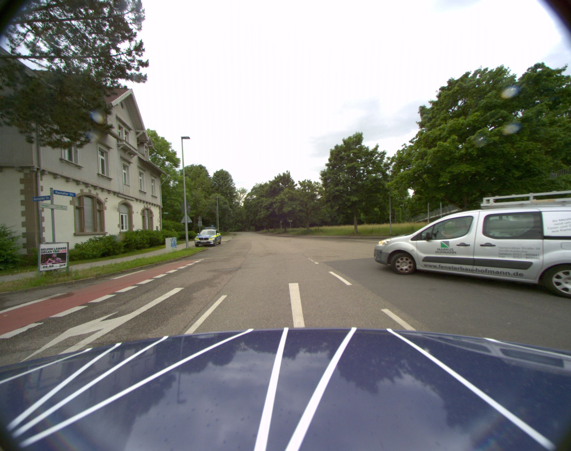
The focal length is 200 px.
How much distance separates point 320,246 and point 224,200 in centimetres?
4295

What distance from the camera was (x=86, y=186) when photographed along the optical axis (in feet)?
42.8

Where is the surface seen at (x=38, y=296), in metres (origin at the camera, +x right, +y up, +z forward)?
(-7.06, -1.96, 5.71)

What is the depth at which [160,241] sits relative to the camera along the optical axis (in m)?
17.6

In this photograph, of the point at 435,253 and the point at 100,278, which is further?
the point at 100,278

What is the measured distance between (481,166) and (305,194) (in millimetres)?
20874

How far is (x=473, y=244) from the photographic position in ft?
14.7

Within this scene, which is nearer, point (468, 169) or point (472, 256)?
point (472, 256)

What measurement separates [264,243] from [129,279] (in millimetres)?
14138

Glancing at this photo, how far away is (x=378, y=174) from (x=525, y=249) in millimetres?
22248

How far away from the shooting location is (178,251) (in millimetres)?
15795

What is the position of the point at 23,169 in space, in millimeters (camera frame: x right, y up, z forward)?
(-12459, 2777, 9484)

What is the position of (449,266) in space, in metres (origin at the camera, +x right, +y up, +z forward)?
(3.85, -0.91, 4.75)

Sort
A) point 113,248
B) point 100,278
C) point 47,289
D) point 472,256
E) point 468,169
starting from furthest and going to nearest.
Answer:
point 468,169 → point 113,248 → point 100,278 → point 47,289 → point 472,256

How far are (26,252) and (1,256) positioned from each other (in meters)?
2.74

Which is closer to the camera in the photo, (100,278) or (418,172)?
(100,278)

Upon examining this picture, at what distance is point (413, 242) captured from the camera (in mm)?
5470

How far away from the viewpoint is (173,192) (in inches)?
1385

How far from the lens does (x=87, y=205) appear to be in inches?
530

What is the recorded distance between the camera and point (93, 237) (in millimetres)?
13644

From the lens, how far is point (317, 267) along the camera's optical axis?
7.81m

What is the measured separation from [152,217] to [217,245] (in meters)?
9.00

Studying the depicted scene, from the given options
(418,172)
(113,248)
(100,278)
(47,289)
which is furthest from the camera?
(418,172)
